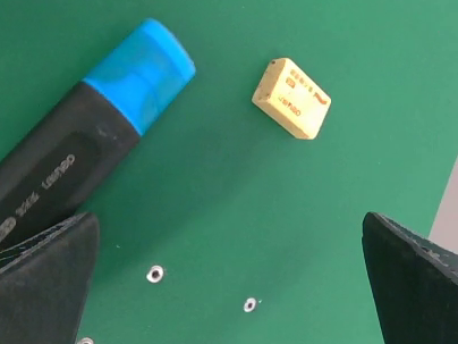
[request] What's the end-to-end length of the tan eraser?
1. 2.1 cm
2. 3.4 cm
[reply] 2.
